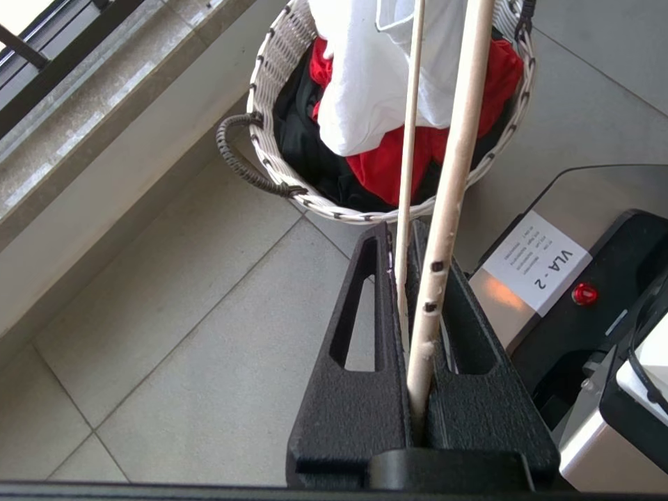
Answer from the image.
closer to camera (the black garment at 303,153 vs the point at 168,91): the black garment at 303,153
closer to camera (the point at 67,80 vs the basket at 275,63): the basket at 275,63
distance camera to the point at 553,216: 57.9 cm
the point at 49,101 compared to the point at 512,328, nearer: the point at 512,328
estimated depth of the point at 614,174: 58.0 cm
